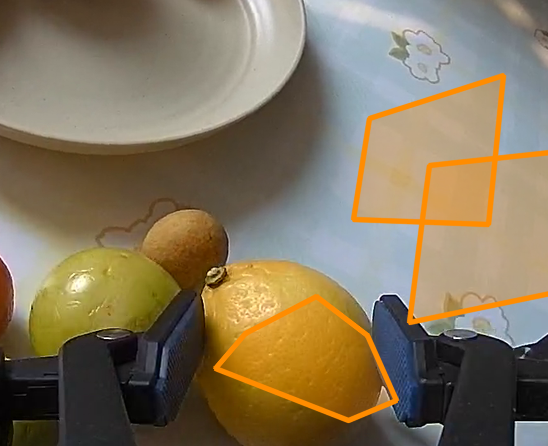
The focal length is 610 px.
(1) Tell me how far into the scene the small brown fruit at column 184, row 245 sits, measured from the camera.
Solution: 20 centimeters
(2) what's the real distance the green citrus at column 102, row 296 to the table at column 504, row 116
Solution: 27 centimeters
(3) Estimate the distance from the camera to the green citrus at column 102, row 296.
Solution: 16 centimeters
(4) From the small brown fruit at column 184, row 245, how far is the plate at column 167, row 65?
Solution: 10 centimeters
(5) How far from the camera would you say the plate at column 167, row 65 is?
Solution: 26 centimeters
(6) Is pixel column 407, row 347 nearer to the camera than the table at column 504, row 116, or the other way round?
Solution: pixel column 407, row 347
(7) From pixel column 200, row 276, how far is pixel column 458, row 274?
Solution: 13 centimeters
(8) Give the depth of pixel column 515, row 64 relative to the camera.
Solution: 38 centimeters
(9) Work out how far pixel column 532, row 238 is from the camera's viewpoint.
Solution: 30 centimeters
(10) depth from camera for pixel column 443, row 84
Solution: 34 centimeters
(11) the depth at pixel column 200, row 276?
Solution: 20 centimeters
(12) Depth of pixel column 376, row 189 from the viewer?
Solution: 27 centimeters
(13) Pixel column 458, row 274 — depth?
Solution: 27 centimeters
